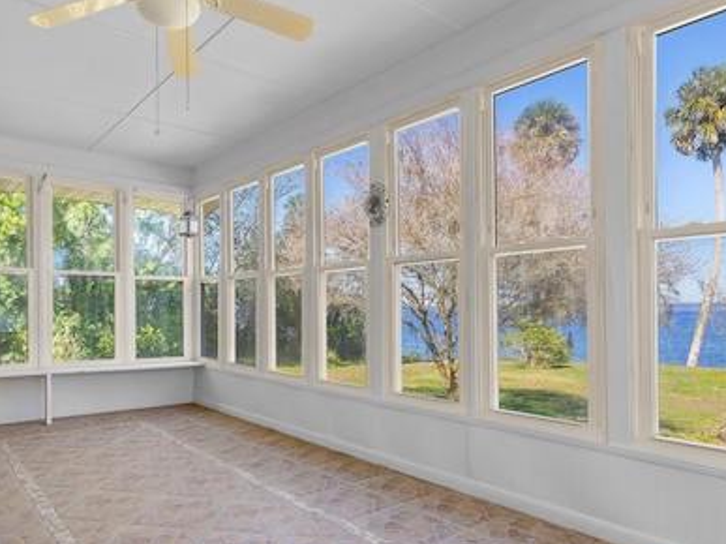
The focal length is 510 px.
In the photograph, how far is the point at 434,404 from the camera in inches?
148

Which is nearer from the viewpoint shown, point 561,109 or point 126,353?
point 561,109

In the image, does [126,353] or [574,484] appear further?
[126,353]

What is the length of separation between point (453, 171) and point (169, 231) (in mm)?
4025

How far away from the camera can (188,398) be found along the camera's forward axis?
6.39m

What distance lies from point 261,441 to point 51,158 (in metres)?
3.88

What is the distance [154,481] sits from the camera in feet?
11.3

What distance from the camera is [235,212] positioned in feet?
19.5

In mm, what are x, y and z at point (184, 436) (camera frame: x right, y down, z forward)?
(-1757, 1612, 4696)

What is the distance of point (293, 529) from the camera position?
9.16 ft

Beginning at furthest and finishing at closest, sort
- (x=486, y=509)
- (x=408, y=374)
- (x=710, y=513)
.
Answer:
(x=408, y=374) > (x=486, y=509) > (x=710, y=513)

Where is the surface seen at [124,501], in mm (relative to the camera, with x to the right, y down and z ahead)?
(-1562, 1505, 3054)

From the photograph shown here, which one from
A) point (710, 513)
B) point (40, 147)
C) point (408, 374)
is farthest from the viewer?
point (40, 147)

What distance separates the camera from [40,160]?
207 inches

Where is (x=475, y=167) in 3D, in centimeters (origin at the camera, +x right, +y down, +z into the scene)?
(72, -68, 361)

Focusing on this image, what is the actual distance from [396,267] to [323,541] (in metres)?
2.14

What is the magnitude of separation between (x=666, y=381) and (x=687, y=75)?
156 cm

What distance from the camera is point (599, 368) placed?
300cm

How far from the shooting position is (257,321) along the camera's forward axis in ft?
17.8

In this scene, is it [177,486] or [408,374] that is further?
[408,374]

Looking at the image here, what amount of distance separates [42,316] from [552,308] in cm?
503

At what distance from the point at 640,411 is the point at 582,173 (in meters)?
1.37

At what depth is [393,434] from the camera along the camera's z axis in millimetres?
3989
